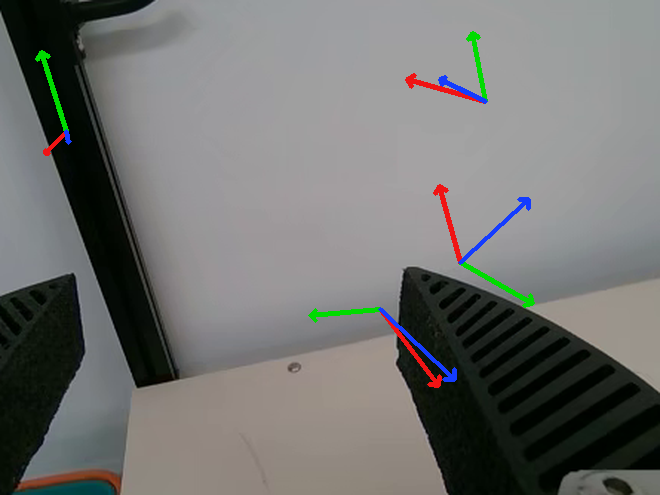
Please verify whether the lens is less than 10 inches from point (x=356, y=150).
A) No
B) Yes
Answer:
A) No
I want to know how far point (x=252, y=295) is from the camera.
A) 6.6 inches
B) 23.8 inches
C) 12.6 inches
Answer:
B) 23.8 inches
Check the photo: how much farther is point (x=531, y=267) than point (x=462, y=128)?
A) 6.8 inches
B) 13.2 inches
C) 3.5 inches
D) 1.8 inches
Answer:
C) 3.5 inches
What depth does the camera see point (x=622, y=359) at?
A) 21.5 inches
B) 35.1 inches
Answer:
A) 21.5 inches
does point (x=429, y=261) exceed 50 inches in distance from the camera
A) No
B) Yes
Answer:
A) No
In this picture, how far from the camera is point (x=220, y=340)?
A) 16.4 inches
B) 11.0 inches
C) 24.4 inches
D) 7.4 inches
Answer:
C) 24.4 inches
